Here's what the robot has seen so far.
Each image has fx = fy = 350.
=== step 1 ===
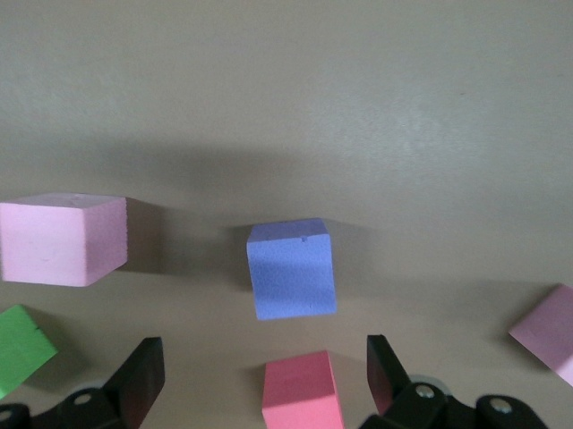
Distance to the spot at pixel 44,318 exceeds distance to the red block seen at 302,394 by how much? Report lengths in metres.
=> 0.048 meters
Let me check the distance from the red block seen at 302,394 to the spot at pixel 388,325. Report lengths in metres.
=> 0.096 meters
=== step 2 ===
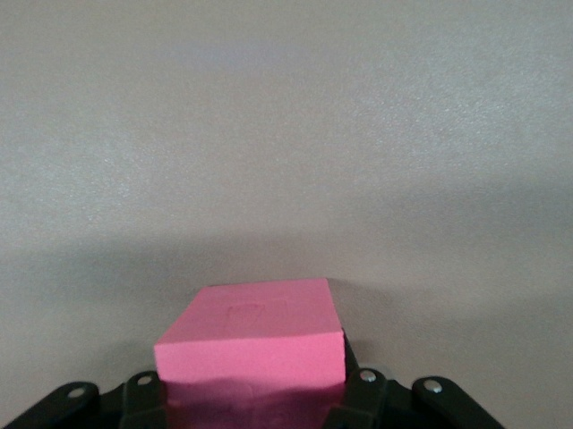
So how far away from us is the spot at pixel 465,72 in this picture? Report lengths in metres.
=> 0.153 meters
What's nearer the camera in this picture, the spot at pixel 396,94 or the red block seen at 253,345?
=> the red block seen at 253,345
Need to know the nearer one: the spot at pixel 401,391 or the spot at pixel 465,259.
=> the spot at pixel 401,391
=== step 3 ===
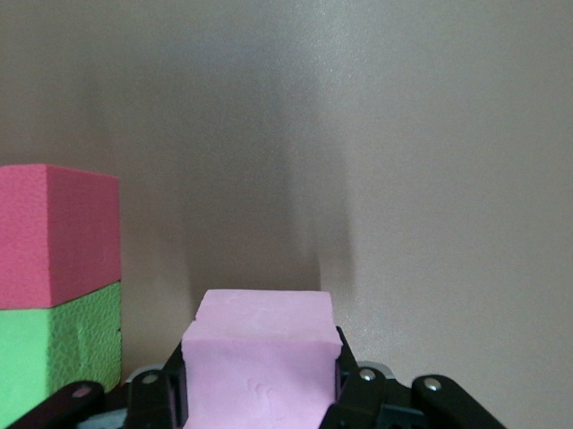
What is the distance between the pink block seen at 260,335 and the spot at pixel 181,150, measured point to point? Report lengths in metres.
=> 0.118 meters
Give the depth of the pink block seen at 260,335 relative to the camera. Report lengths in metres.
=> 0.129 meters
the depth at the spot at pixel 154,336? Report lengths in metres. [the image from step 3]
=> 0.198 meters
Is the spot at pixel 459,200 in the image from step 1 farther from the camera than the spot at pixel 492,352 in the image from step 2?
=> yep
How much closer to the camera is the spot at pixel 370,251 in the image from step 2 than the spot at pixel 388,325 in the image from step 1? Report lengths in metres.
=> 0.149 meters
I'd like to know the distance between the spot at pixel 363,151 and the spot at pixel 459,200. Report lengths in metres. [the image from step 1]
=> 0.089 meters
